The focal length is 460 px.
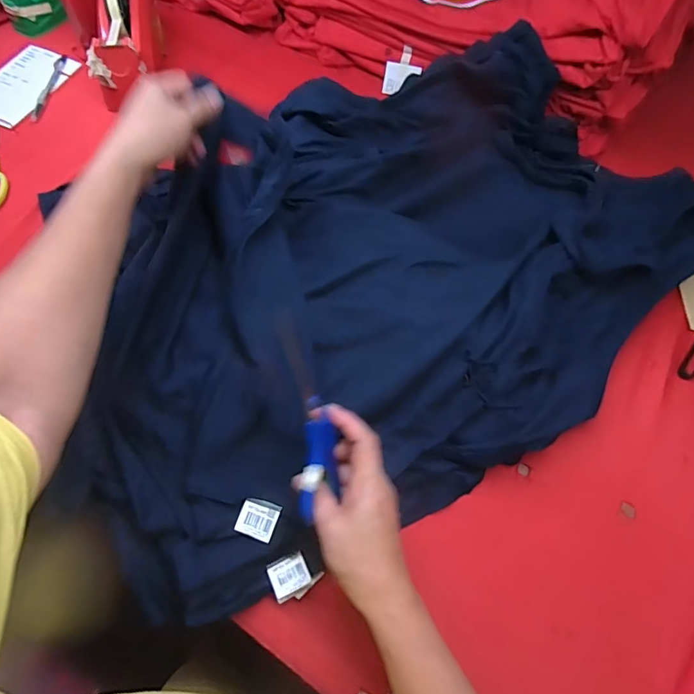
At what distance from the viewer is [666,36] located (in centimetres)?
53.6

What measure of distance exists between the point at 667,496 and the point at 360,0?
2.406 ft

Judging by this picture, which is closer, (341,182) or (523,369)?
(523,369)

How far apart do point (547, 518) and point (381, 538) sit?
0.22 metres

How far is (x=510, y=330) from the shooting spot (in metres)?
0.45

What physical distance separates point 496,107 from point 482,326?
30.2 cm

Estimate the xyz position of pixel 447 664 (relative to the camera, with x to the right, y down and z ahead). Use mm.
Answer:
(65, 209, 311)

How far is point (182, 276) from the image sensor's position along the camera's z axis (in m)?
0.45

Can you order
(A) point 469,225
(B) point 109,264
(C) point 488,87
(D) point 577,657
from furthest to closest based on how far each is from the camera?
1. (C) point 488,87
2. (A) point 469,225
3. (D) point 577,657
4. (B) point 109,264

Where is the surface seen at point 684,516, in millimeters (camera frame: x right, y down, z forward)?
(320, 161, 462)

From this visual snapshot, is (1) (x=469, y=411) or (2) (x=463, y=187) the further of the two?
(2) (x=463, y=187)

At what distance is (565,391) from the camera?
0.47 meters

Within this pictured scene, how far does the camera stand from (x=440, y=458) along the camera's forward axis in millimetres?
446

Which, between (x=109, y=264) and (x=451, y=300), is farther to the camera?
(x=451, y=300)

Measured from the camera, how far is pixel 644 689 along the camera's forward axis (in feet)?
1.32

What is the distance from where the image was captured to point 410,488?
444 millimetres

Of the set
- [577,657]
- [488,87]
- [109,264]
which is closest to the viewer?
[109,264]

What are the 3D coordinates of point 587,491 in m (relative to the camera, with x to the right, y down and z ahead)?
(0.239, 0.144, 0.478)

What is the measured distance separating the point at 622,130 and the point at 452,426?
503mm

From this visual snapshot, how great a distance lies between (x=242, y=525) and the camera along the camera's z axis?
40.0 centimetres

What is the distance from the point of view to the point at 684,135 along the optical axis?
69.8 cm

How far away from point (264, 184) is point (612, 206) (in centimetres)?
37.3

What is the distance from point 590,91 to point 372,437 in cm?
53.7
